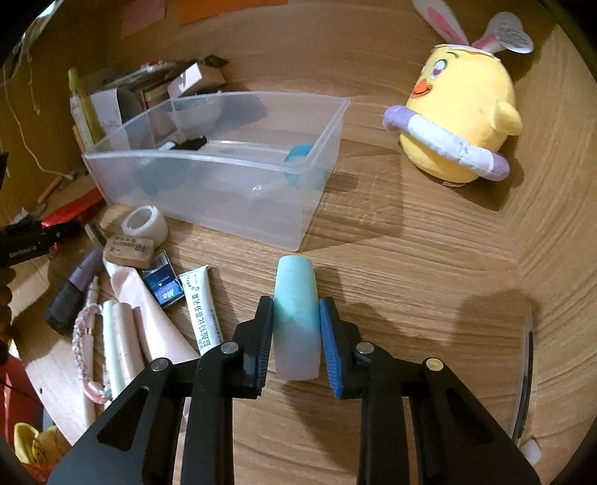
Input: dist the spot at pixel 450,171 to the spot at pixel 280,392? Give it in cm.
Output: 24.0
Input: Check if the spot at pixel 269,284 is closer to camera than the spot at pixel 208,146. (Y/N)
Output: Y.
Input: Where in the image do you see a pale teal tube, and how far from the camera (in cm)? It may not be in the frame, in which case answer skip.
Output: 297,317, 10.9 cm
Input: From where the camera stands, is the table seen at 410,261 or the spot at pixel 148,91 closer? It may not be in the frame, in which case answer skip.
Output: table seen at 410,261
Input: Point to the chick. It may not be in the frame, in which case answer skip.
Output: 463,112
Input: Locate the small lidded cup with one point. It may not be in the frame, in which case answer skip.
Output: skip
